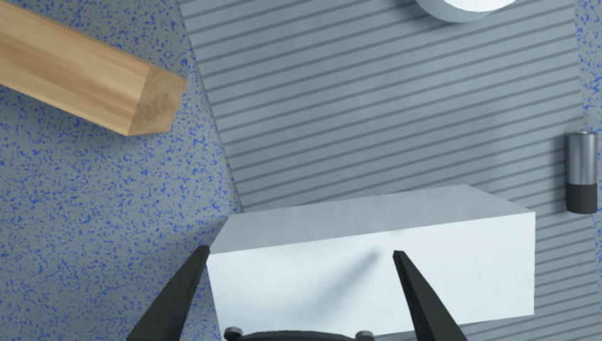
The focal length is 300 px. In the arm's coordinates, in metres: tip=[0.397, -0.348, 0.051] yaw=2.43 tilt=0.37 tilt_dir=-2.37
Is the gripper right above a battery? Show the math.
Battery: at (582, 172)
Going straight down, the gripper lands at: (300, 244)
Gap right in the picture ≈ 0.172 m
Gap up in the picture ≈ 0.028 m
Picture right, in the arm's axes = (cos(yaw), sin(yaw)) = (cos(2.43), sin(2.43)) = (-0.757, 0.653)
Picture up, in the arm's axes = (-sin(yaw), cos(yaw)) = (-0.653, -0.757)
Move = gap right × picture right + gap up × picture up = 0.172 × (-0.757, 0.653) + 0.028 × (-0.653, -0.757) = (-0.148, 0.091) m
Goal = tip + move = (0.397, -0.348) + (-0.148, 0.091) = (0.249, -0.257) m
Distance to move = √((-0.148)² + 0.091²) = 0.174 m
Lined up (within 0.02 m)? 0.174 ≥ 0.02, so no
